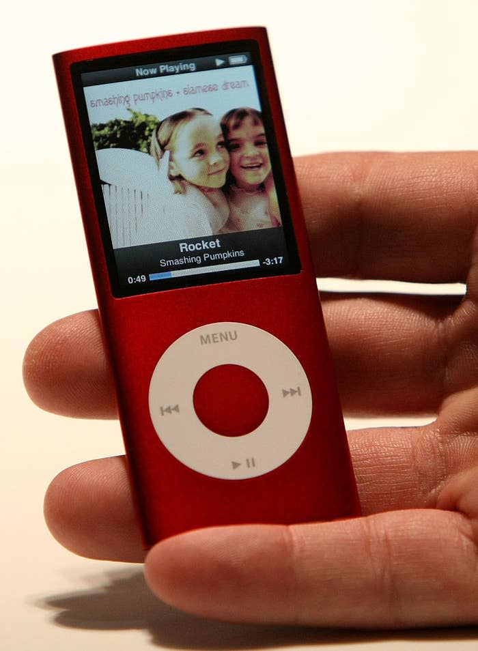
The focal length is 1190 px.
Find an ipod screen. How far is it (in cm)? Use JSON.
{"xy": [184, 168], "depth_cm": 22.1}
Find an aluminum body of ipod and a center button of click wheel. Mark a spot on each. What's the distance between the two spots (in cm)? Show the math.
Aluminum body of ipod: pixel (205, 281), depth ≈ 21.5 cm
Center button of click wheel: pixel (231, 400), depth ≈ 20.8 cm
Difference in the image plane ≈ 2.1 cm
Depth difference = 21.5 - 20.8 = 0.7 cm
Straight-line distance = √(difference in the image plane² + depth difference²) = √(2.1² + 0.7²) = 2.2 cm
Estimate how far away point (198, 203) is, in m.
0.220
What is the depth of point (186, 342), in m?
0.209
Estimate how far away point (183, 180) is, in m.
0.221
